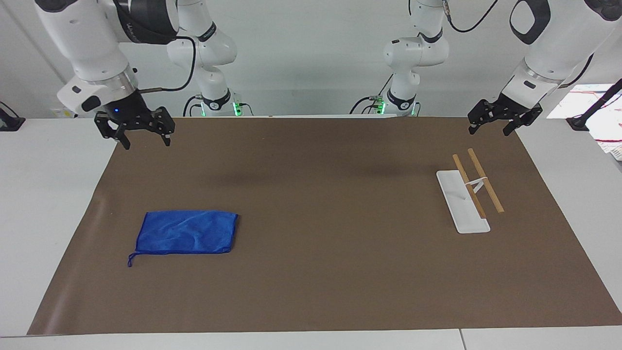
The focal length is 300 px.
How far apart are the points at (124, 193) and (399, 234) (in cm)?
92.6
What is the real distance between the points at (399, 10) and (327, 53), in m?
0.423
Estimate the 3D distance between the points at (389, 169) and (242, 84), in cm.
116.8
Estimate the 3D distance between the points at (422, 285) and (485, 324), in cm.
17.9
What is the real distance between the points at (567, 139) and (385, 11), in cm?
100.6
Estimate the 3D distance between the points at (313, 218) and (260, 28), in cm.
111.7
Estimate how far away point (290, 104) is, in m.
1.998
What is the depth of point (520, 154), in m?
1.151
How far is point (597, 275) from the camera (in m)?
0.889
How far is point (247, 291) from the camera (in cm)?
83.6
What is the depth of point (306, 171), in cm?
108.5
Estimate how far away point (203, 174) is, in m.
1.068
